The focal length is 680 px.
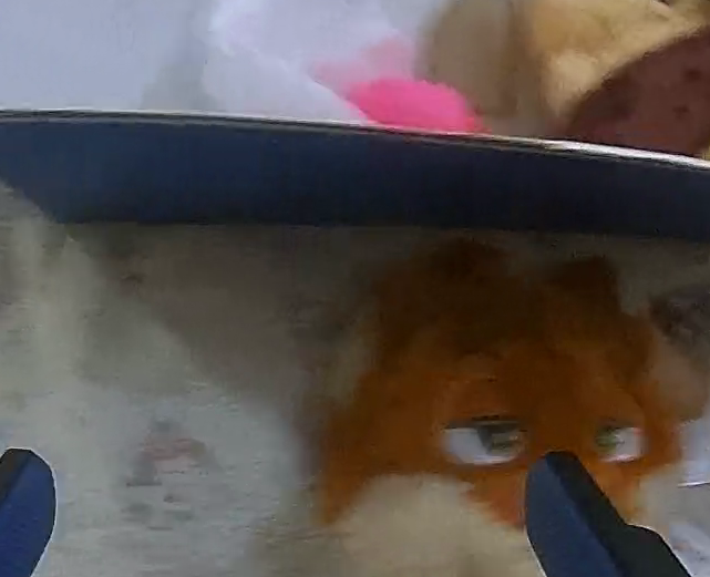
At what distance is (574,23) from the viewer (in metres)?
0.211

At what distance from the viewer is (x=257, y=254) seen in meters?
0.219

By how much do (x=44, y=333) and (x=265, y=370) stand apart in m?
0.070

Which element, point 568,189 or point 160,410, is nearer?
point 568,189

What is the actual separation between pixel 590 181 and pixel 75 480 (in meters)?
0.158

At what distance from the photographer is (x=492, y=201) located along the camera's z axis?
17.3cm

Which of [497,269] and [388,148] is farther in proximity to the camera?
[497,269]

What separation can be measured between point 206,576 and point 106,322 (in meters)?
0.083

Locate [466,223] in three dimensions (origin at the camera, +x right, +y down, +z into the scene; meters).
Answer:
(0.037, -0.021, 0.220)

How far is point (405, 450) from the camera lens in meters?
0.170

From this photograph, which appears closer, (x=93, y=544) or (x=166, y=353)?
(x=93, y=544)

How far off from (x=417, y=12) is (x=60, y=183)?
15.0 cm

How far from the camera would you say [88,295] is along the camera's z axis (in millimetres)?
204

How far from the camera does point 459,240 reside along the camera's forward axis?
224mm

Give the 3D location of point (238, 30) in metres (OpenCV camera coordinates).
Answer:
(-0.035, -0.079, 0.196)

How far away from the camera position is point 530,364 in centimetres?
17.8

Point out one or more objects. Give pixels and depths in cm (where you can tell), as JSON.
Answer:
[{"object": "orange fox plush", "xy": [503, 413], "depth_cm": 17.1}, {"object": "blue cardboard box", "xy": [408, 185]}]

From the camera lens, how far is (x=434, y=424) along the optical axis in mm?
172
